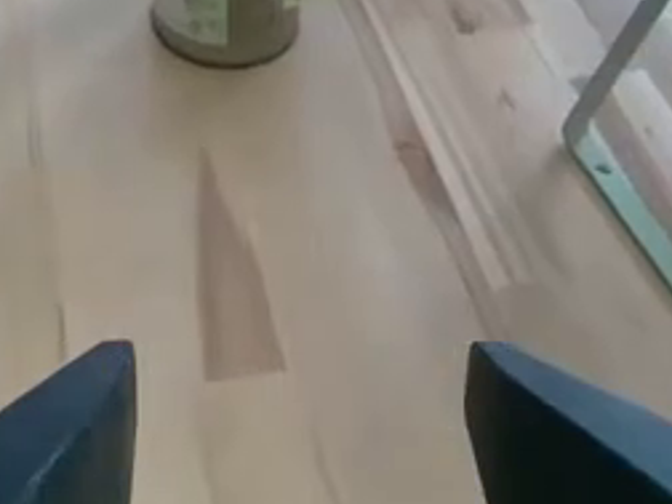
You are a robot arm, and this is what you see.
Q: does the camera sit more than 50 cm from the spot at pixel (334, 361)
A: no
Q: Quick one: the spot at pixel (129, 396) or the spot at pixel (278, 310), which is farther out from the camera? Reply in plain English.
A: Between the spot at pixel (278, 310) and the spot at pixel (129, 396), the more distant from the lens is the spot at pixel (278, 310).
Q: Estimate the camera's range to the spot at pixel (118, 222). Reply in plain English.
A: The z-distance from the camera to the spot at pixel (118, 222) is 36.7 cm.
Q: How far away does the spot at pixel (550, 289) sit from the point where this was shot? Reply in plain English.
A: Relative to the camera, the spot at pixel (550, 289) sits at a depth of 38.1 cm.
Q: Nearer to camera: the spot at pixel (204, 420), or the spot at pixel (460, 196)? Reply in plain English.
A: Between the spot at pixel (460, 196) and the spot at pixel (204, 420), the nearer to the camera turns out to be the spot at pixel (204, 420).
Q: Tell me the distance between the spot at pixel (334, 361) and the spot at pixel (278, 310). Reply in plain English.
A: The 3D distance between the spot at pixel (334, 361) and the spot at pixel (278, 310) comes to 3.1 cm.
